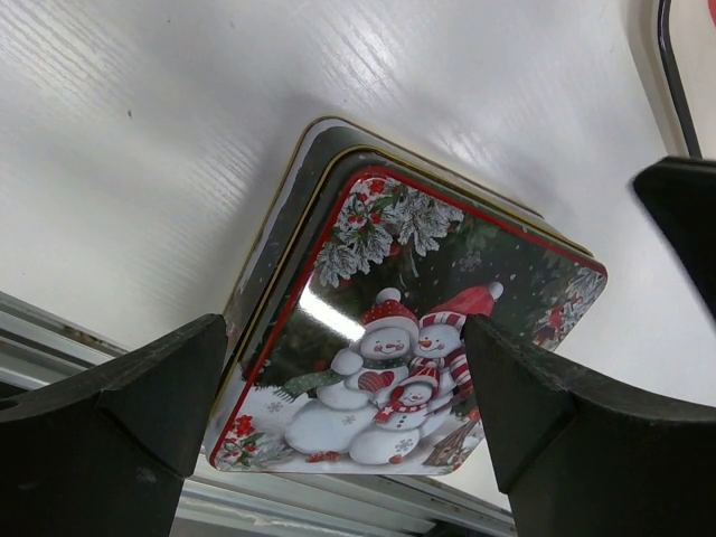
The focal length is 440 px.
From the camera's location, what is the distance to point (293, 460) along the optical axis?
0.739 ft

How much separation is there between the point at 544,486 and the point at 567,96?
207mm

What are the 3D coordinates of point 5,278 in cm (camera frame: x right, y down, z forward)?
(-16.0, 0.1, 19.5)

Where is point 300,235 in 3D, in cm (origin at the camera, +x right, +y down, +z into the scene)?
(-2.4, -1.5, 17.0)

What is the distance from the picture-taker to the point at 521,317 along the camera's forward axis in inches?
8.76

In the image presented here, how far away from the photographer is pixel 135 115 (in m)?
0.173

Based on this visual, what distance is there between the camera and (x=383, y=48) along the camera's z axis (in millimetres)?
186

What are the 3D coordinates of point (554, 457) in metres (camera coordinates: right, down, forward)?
(0.037, 0.035, 0.083)

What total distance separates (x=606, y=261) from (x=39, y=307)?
0.351 m

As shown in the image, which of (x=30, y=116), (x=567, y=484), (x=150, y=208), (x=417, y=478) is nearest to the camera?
(x=567, y=484)

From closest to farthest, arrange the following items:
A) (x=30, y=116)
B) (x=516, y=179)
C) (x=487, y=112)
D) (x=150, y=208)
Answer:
1. (x=30, y=116)
2. (x=150, y=208)
3. (x=487, y=112)
4. (x=516, y=179)

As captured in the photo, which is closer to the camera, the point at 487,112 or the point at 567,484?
the point at 567,484

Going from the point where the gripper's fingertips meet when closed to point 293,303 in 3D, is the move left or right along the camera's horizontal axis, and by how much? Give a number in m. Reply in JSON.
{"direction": "left", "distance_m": 0.021}

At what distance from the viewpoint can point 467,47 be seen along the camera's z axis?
19.6 centimetres

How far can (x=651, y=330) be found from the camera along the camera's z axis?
0.394m

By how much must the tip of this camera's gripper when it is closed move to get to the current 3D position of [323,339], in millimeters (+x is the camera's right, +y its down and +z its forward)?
(-10, 11, 38)

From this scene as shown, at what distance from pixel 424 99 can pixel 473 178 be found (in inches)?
2.18

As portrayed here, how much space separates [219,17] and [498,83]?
129 mm

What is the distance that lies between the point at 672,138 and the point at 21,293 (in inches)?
14.31

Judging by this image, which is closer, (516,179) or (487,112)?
(487,112)

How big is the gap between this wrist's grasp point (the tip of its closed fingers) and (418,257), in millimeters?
48

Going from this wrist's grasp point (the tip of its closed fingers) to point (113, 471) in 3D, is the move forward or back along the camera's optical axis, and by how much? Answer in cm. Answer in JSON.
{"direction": "back", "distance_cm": 6.6}

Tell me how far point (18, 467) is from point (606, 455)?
0.085 metres

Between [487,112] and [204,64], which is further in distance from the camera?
[487,112]

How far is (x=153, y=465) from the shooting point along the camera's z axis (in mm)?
100

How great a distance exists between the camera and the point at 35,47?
151mm

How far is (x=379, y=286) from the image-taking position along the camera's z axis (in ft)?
0.594
